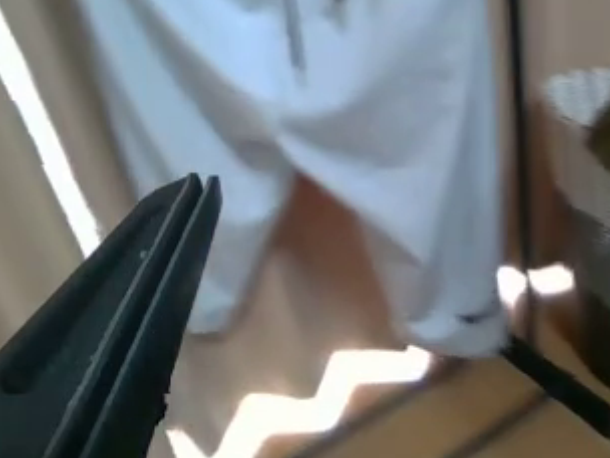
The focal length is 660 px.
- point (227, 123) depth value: 73.9 centimeters.
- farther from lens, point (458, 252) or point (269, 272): Point (269, 272).
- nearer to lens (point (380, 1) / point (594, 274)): Point (380, 1).
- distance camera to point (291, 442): 108.4 centimeters.
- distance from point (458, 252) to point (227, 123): 30.4 centimeters.
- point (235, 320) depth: 99.6 centimeters.
